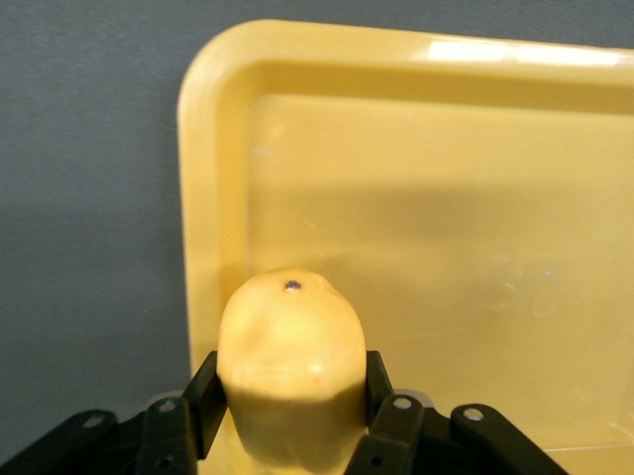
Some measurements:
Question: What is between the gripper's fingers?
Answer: A smooth, rounded yellow object.

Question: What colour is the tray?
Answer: The tray is yellow.

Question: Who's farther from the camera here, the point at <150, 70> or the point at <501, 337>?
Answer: the point at <501, 337>

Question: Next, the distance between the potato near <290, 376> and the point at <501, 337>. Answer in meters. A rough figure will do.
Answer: 0.16 m

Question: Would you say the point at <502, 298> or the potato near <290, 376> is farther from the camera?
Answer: the point at <502, 298>

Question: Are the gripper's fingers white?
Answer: No, they're black.

